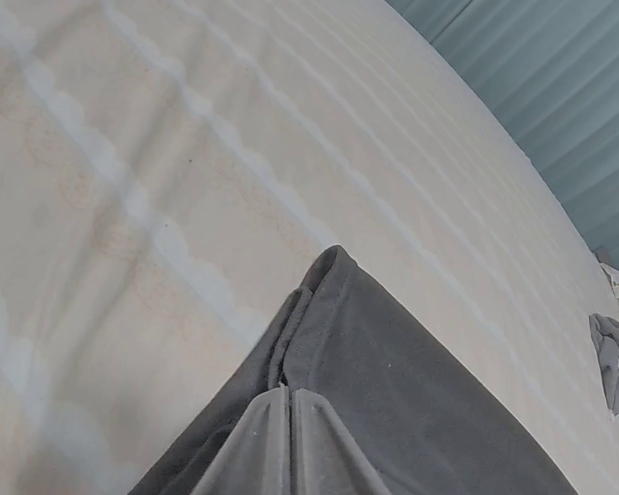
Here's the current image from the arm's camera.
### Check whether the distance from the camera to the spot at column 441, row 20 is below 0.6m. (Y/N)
N

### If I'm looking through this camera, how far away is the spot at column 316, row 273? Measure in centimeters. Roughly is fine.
Depth: 17cm.

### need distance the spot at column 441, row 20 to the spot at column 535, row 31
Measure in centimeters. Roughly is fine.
approx 41cm

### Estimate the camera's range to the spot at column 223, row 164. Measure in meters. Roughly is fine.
It's roughly 0.17m from the lens.

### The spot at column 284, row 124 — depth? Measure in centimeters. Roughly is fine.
Maybe 23cm.

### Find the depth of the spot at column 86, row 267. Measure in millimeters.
Roughly 109mm.

